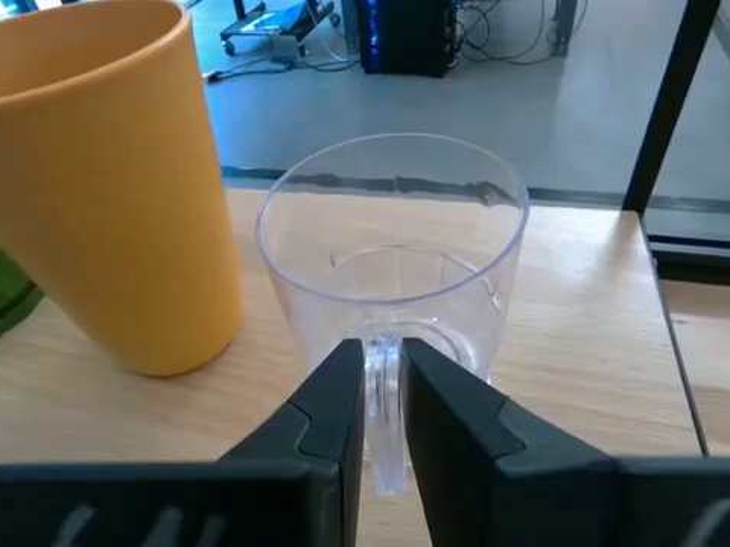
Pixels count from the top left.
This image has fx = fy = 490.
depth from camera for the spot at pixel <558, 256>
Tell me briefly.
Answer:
Close to 23.5 cm.
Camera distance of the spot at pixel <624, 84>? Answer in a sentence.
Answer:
The spot at pixel <624, 84> sits about 251.7 cm away.
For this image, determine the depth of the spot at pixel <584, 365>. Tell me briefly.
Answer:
Depth: 19.0 cm.
